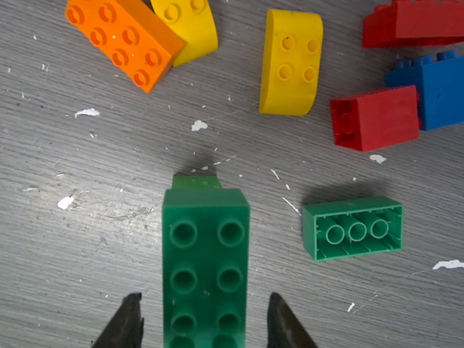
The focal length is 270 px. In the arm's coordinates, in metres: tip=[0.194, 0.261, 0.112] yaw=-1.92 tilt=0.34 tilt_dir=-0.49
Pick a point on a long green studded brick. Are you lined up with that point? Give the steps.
Long green studded brick: pixel (204, 242)
Spot straight below the gripper: (210, 306)
Gap right in the picture ~ -0.002 m
Gap up in the picture ~ 0.025 m
Picture right, in the arm's axes = (cos(yaw), sin(yaw)) = (cos(-1.92), sin(-1.92)) = (-0.342, -0.940)
Picture up, in the arm's axes = (-sin(yaw), cos(yaw)) = (0.940, -0.342)
Move = gap right * picture right + gap up * picture up = -0.002 * (-0.342, -0.940) + 0.025 * (0.940, -0.342) = (0.024, -0.007) m
Goal = tip + move = (0.194, 0.261) + (0.024, -0.007) = (0.218, 0.254) m
Distance to move = sqrt(0.024**2 + (-0.007)**2) = 0.025 m
Lined up (within 0.02 m)? 0.025 >= 0.02, so no
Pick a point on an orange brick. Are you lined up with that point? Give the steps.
Orange brick: pixel (120, 28)
Spot straight below the gripper: (210, 306)
Gap right in the picture ~ -0.047 m
Gap up in the picture ~ 0.105 m
Picture right, in the arm's axes = (cos(yaw), sin(yaw)) = (cos(-1.92), sin(-1.92)) = (-0.342, -0.940)
Picture up, in the arm's axes = (-sin(yaw), cos(yaw)) = (0.940, -0.342)
Move = gap right * picture right + gap up * picture up = -0.047 * (-0.342, -0.940) + 0.105 * (0.940, -0.342) = (0.115, 0.008) m
Goal = tip + move = (0.194, 0.261) + (0.115, 0.008) = (0.309, 0.269) m
Distance to move = sqrt(0.115**2 + 0.008**2) = 0.115 m
Lined up (within 0.02 m)? 0.115 >= 0.02, so no
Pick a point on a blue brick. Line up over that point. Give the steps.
Blue brick: pixel (439, 93)
Spot straight below the gripper: (210, 306)
Gap right in the picture ~ 0.143 m
Gap up in the picture ~ 0.075 m
Picture right, in the arm's axes = (cos(yaw), sin(yaw)) = (cos(-1.92), sin(-1.92)) = (-0.342, -0.940)
Picture up, in the arm's axes = (-sin(yaw), cos(yaw)) = (0.940, -0.342)
Move = gap right * picture right + gap up * picture up = 0.143 * (-0.342, -0.940) + 0.075 * (0.940, -0.342) = (0.022, -0.160) m
Goal = tip + move = (0.194, 0.261) + (0.022, -0.160) = (0.216, 0.101) m
Distance to move = sqrt(0.022**2 + (-0.160)**2) = 0.162 m
Already lined up (within 0.02 m)? 0.162 >= 0.02, so no
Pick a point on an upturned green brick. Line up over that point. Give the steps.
Upturned green brick: pixel (353, 228)
Spot straight below the gripper: (210, 306)
Gap right in the picture ~ 0.106 m
Gap up in the picture ~ -0.011 m (as if seen from straight overhead; perspective puts the point's pixel above the landing spot)
Picture right, in the arm's axes = (cos(yaw), sin(yaw)) = (cos(-1.92), sin(-1.92)) = (-0.342, -0.940)
Picture up, in the arm's axes = (-sin(yaw), cos(yaw)) = (0.940, -0.342)
Move = gap right * picture right + gap up * picture up = 0.106 * (-0.342, -0.940) + (-0.011) * (0.940, -0.342) = (-0.047, -0.096) m
Goal = tip + move = (0.194, 0.261) + (-0.047, -0.096) = (0.147, 0.165) m
Distance to move = sqrt((-0.047)**2 + (-0.096)**2) = 0.107 m
Already lined up (within 0.02 m)? 0.107 >= 0.02, so no
